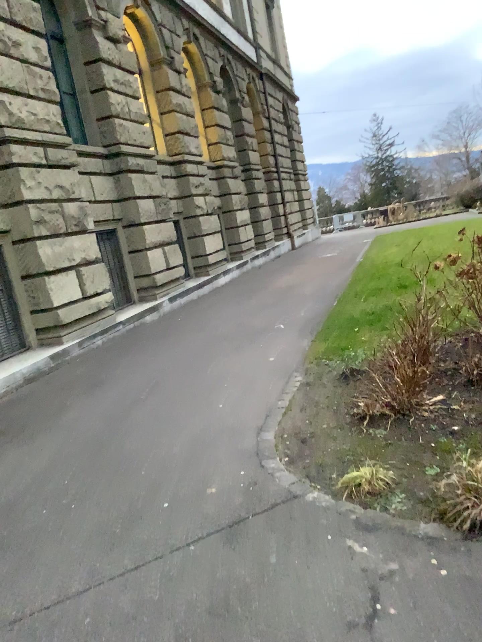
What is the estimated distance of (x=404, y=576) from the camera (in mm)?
2174

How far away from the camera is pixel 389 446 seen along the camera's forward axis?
3309mm

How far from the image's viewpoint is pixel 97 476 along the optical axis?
3.65 meters

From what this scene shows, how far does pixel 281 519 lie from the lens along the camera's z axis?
2738 mm

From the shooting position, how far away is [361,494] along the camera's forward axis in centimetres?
284

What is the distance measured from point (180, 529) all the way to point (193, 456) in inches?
36.1

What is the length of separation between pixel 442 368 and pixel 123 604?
2.67 meters

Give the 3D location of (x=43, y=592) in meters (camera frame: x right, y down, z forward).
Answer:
(-0.91, 1.29, 2.48)

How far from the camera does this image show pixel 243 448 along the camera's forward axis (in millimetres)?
3717

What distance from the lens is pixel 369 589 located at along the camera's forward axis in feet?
7.01

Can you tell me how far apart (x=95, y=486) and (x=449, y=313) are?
2949 millimetres

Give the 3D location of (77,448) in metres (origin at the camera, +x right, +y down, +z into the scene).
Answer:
(-1.27, 1.06, 4.20)

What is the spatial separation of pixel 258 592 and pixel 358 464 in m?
1.16

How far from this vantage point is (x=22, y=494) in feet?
11.7

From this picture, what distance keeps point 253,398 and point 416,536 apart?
8.04 feet

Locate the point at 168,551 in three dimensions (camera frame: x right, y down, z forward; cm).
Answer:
(-35, 117, 263)

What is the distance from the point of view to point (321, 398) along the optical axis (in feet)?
14.5
